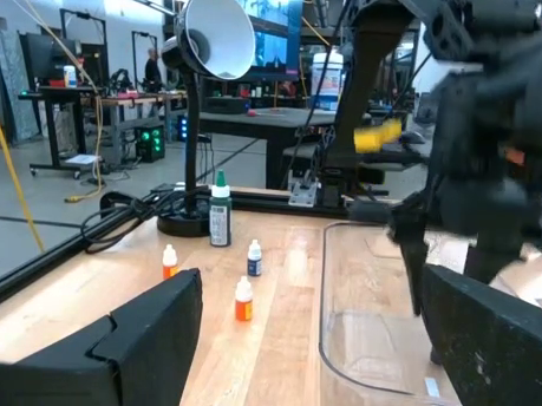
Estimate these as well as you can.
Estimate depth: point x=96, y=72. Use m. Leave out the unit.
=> 4.2
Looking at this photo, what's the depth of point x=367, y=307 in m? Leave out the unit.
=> 0.5
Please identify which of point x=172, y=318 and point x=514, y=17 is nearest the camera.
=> point x=172, y=318
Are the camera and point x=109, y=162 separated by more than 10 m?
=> No.
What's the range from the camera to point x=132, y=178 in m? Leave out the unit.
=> 4.0
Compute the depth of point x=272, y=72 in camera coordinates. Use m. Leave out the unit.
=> 1.7
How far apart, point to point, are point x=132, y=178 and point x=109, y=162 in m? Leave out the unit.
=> 0.7
